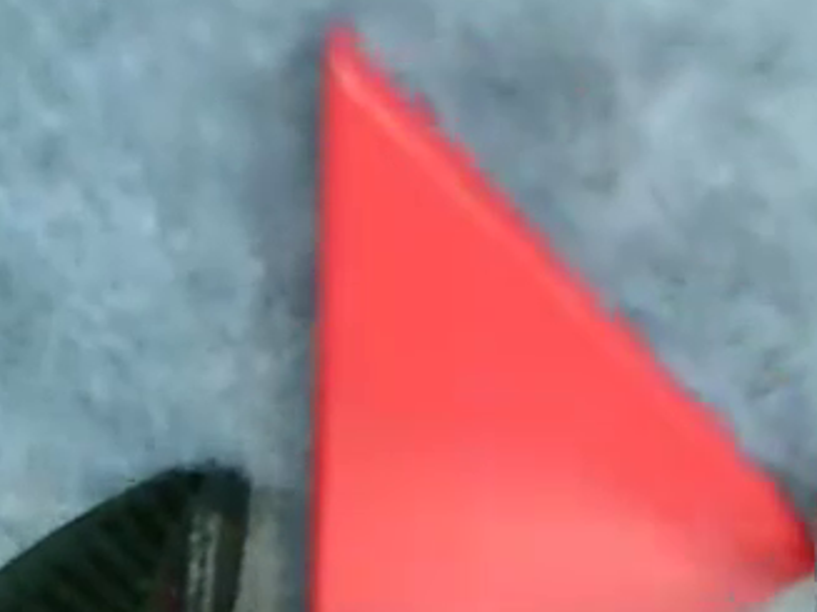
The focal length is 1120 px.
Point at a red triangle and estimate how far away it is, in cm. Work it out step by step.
Pixel: (540, 523)
Opposite edges: (315, 436), (732, 447)
Apparent span = sqrt((732 - 315)^2 + (447 - 436)^2) = 417 px
True span: about 3.9 cm
Distance = focal length * true span / apparent span = 1120 * 3.9 / 417 = 10.5 cm
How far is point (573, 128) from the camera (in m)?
0.095
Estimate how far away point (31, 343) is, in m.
0.108
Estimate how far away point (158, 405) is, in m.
0.111
